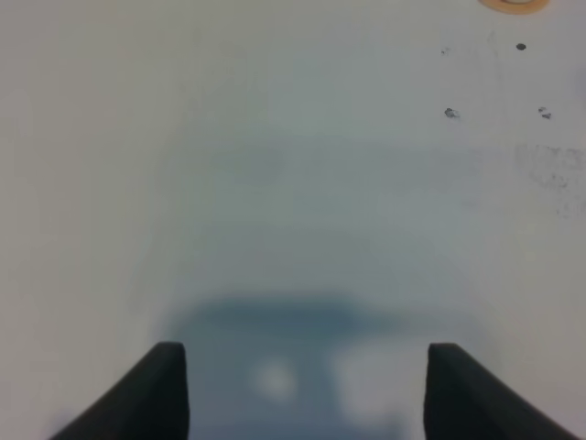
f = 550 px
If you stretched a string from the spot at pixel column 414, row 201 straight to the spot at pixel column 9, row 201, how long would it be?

256 mm.

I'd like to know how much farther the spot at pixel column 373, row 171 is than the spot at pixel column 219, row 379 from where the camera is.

80 mm.

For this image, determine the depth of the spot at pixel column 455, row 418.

104 mm.

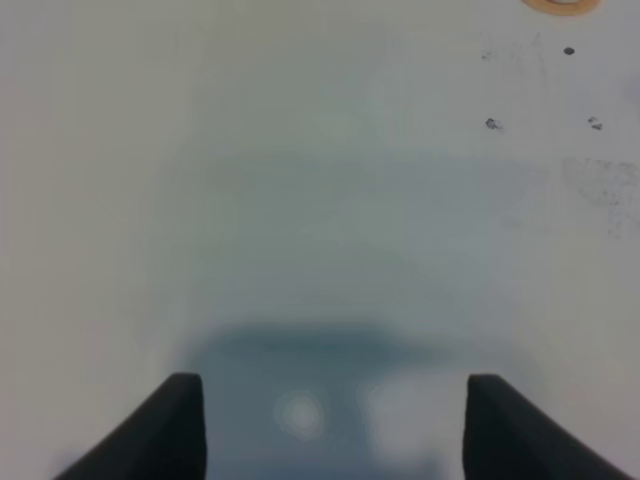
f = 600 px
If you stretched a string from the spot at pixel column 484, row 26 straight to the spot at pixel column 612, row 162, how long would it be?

143 mm.

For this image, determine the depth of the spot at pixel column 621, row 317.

341 mm.

